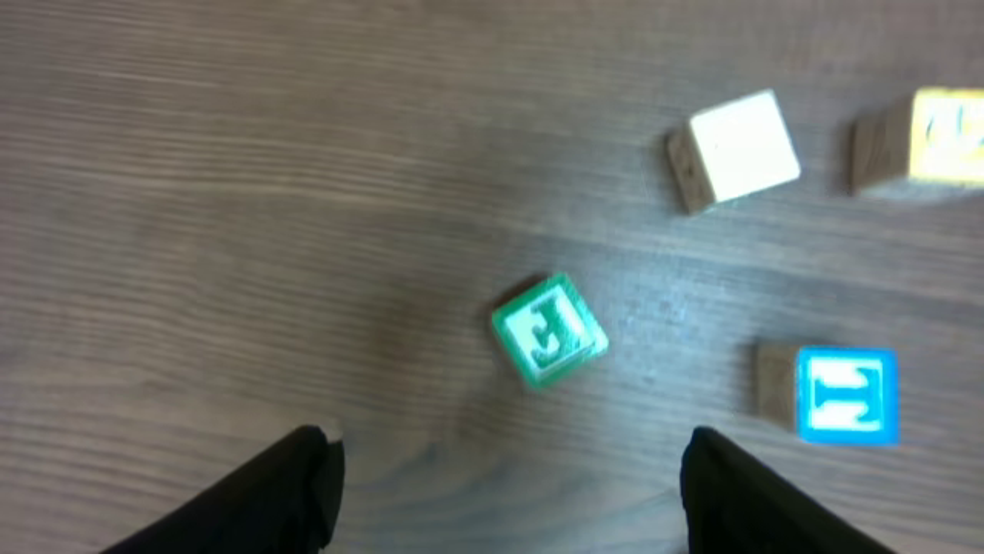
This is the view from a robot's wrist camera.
Q: If we keep only the pixel columns to the right of the green-topped cube near column 551, row 336's center, is the cream wooden cube near column 732, row 154's center kept? Answer in JSON.
A: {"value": "yes"}
Q: If this photo were flipped vertically, which side would the cream wooden cube near column 732, row 154 be on, right or left? Answer in JSON.
A: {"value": "right"}
